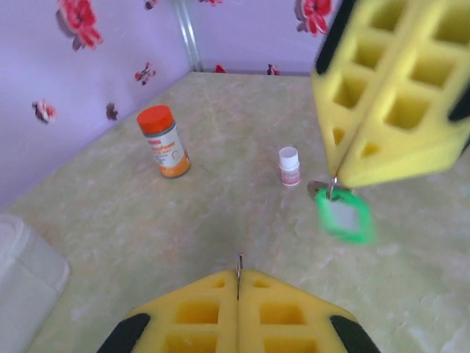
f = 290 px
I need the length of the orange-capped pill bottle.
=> 11.4 centimeters
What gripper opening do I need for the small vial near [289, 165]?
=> 2.6 centimeters
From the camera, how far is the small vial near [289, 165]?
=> 39.0 centimeters
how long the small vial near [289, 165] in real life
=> 5.6 centimeters
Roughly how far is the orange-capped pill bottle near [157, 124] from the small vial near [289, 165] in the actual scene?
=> 19.6 centimeters
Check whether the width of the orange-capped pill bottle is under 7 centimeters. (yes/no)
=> Yes
